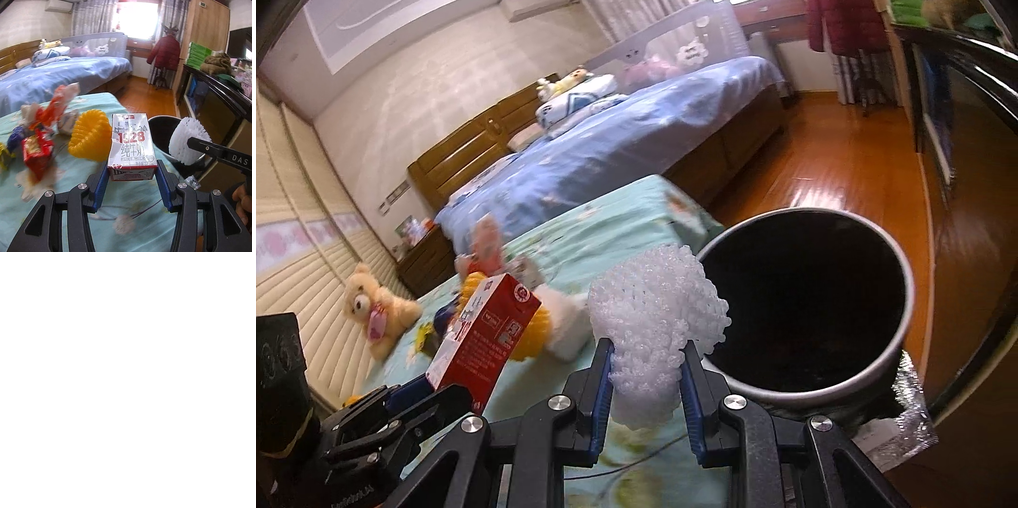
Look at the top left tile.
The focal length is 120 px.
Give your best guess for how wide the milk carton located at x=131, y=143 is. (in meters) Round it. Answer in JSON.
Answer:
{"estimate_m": 0.04}
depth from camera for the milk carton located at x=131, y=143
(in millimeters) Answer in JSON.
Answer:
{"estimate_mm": 122}
